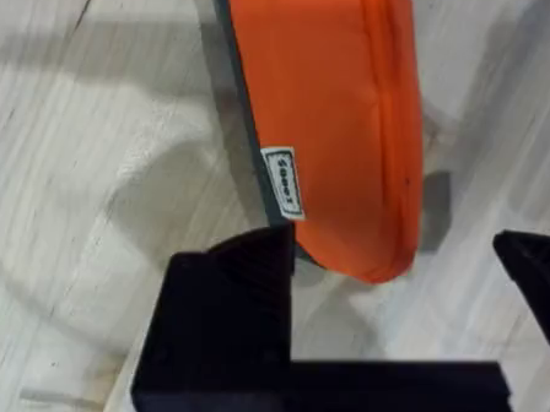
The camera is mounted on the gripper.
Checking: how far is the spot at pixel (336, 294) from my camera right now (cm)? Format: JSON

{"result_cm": 29.1}

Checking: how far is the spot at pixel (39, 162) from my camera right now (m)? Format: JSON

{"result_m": 0.243}

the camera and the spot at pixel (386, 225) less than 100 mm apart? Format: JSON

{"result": false}

